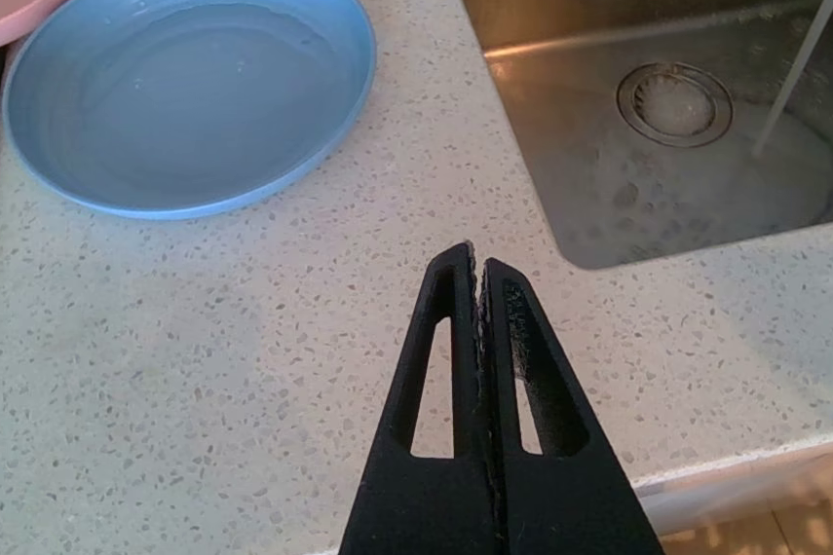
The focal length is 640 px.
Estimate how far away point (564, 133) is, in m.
0.65
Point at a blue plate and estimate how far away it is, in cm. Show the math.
Pixel: (189, 79)
Edge pixels: (8, 134), (373, 36)
Span in pixels = √((373 − 8)² + (134 − 36)²) = 378 px
Physical span ≈ 20.3 cm
Depth = focal length × physical span / span in pixels = 640 × 20.3 / 378 = 34.4 cm
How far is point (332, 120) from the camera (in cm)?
34.9
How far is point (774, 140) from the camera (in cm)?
63.4
